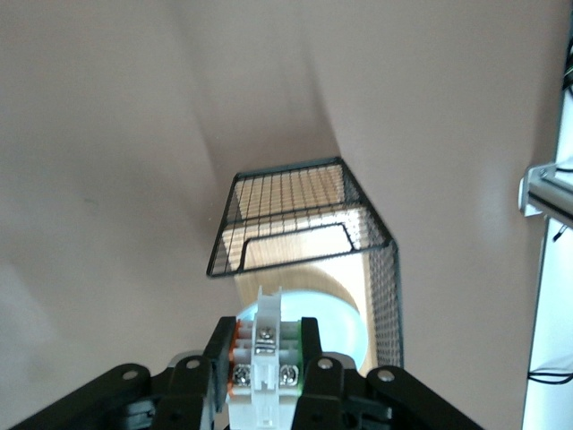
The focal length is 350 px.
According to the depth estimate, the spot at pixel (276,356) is 12.9 centimeters from the camera.
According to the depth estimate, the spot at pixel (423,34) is 43.6 centimeters from the camera.
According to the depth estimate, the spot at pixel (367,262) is 39.4 centimeters from the camera.
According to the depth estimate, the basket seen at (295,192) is 42.7 centimeters from the camera.
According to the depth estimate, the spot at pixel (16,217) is 51.9 centimeters from the camera.
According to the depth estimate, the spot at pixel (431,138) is 49.4 centimeters from the camera.
